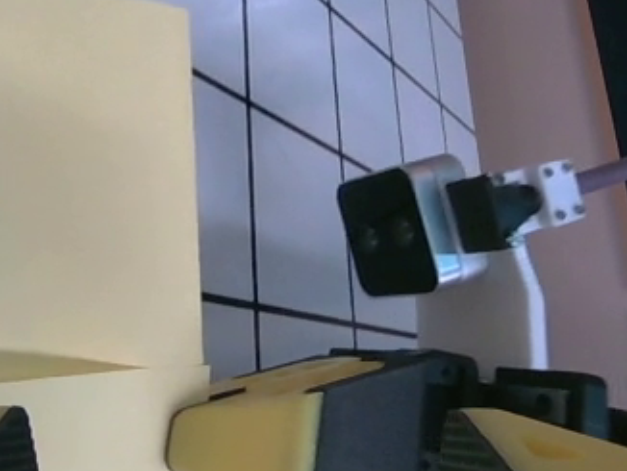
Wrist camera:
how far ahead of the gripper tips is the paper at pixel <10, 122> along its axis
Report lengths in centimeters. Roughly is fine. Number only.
11
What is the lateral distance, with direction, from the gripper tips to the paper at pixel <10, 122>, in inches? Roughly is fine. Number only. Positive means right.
-2
